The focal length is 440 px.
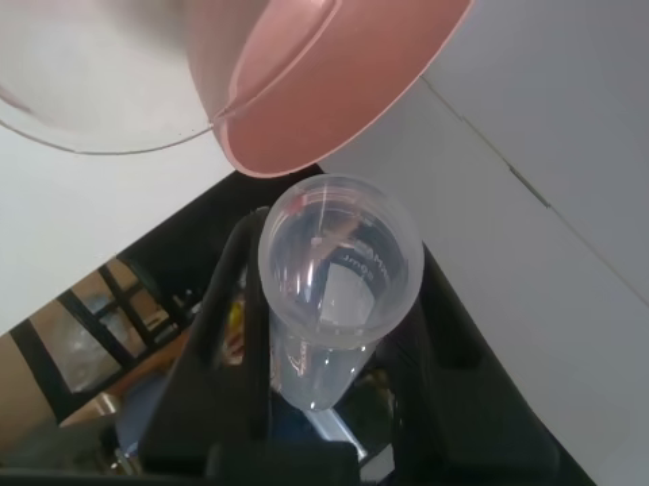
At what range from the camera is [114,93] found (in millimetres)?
210

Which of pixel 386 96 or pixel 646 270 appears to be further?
pixel 646 270

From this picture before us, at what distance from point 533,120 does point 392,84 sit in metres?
0.136

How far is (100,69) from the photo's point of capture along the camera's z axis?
0.635 ft

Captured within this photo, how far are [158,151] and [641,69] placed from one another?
27.8 cm

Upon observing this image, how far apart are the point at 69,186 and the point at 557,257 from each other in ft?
1.300

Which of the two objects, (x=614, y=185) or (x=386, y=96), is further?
(x=614, y=185)

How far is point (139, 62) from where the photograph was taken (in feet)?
0.676

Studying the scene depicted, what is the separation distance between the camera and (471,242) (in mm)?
519

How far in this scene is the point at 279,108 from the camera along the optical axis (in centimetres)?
24.7

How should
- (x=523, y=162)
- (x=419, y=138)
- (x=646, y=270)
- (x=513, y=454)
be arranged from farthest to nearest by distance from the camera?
(x=419, y=138)
(x=523, y=162)
(x=646, y=270)
(x=513, y=454)

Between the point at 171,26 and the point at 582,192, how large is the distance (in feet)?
0.990

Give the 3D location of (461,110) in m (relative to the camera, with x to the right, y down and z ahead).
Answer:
(0.117, -0.115, 0.391)

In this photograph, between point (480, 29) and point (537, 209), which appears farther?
point (537, 209)

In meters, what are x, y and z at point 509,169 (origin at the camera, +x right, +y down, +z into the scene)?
(0.156, -0.063, 0.388)

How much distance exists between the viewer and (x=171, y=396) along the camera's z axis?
0.224 feet

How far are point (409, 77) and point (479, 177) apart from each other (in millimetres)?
203

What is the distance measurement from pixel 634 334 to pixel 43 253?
46.7 centimetres

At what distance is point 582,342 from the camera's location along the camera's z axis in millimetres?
463

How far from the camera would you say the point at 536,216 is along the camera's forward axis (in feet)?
1.310

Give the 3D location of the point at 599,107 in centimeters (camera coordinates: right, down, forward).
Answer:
(16.8, -8.3, 28.4)

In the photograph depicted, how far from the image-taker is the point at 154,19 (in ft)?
0.631

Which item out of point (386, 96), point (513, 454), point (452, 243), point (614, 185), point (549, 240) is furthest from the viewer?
point (452, 243)
